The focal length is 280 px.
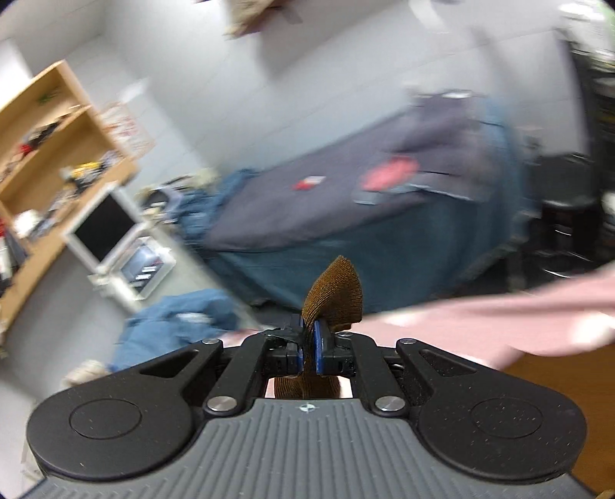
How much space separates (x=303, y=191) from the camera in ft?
3.48

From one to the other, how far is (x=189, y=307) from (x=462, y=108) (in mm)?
953

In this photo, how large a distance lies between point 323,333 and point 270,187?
1334 mm

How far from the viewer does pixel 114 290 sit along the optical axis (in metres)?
0.89

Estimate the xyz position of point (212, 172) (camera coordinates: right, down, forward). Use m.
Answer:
(-0.704, -0.568, 1.936)

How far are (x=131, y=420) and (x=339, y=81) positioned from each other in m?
1.34

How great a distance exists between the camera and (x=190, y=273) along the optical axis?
40.10 inches

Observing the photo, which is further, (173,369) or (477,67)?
(477,67)

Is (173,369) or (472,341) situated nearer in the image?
(173,369)

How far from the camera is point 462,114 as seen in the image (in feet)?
2.09

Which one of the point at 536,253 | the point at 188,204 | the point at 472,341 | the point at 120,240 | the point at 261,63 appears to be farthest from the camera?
the point at 188,204

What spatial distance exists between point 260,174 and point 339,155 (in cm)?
73.8

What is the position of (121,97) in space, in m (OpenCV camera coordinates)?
(-1.326, -1.080, 1.460)

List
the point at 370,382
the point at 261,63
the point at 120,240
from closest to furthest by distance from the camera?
the point at 370,382 < the point at 120,240 < the point at 261,63

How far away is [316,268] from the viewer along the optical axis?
105.4 cm

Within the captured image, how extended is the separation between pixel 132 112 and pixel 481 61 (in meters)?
2.08

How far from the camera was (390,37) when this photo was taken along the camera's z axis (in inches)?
33.22

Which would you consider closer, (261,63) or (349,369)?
(349,369)

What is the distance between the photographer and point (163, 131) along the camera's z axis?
1752 millimetres

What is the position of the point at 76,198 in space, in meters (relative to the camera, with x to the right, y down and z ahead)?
(-0.938, -0.209, 0.847)

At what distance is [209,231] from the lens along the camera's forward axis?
1.43 m

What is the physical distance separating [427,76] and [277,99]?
756 millimetres

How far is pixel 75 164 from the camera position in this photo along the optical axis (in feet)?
2.93
